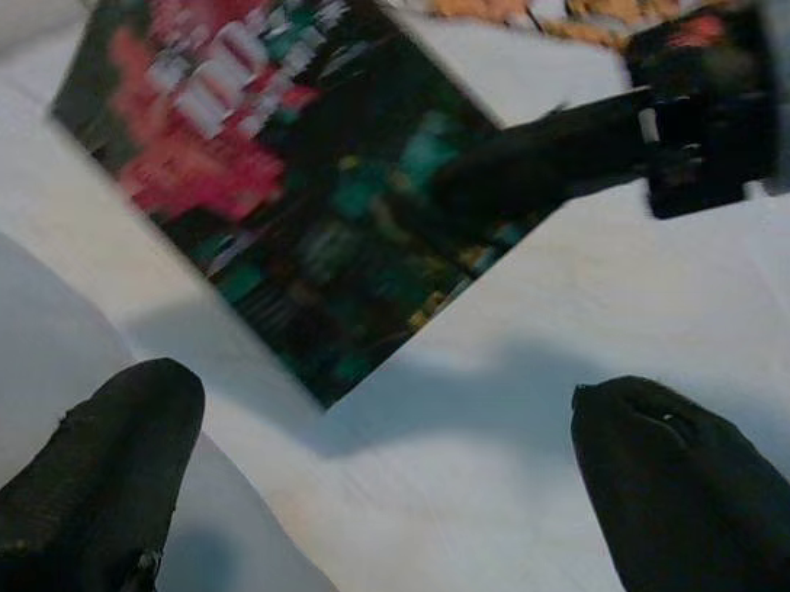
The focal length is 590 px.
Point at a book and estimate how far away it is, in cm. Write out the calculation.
Position in the image: (279, 134)
Endpoints: (174, 247), (404, 34)
Apparent size = sqrt((404 - 174)**2 + (247 - 34)**2) = 313 px
True size ~ 14.0 cm
Distance = focal length * true size / apparent size = 590 * 14.0 / 313 = 26.4 cm
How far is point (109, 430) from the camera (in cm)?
7.4
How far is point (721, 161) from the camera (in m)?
0.177
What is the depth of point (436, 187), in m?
0.236
